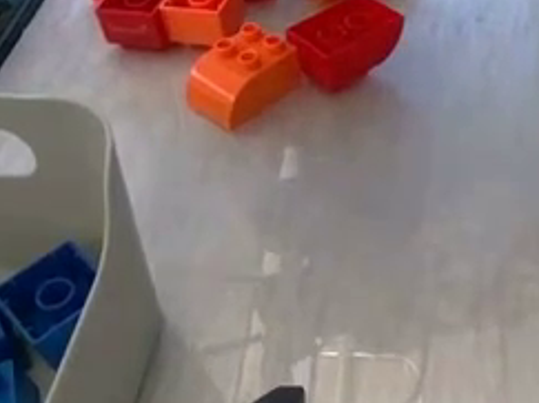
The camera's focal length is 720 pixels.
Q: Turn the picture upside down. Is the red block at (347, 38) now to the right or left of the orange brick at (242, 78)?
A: left
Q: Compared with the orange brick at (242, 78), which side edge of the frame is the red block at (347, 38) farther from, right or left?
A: left
